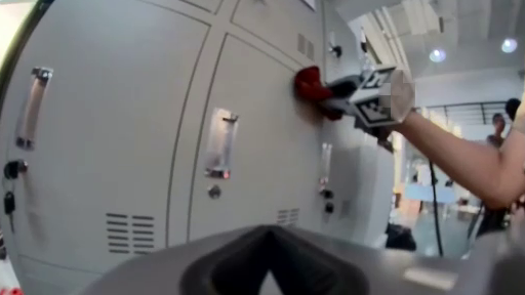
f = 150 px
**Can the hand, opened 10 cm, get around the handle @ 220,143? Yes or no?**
Yes

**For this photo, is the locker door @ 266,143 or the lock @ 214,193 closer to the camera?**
lock

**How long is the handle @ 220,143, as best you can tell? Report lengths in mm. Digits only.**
110

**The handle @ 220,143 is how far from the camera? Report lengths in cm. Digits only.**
23.8

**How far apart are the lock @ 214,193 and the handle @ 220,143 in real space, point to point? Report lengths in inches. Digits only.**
3.1

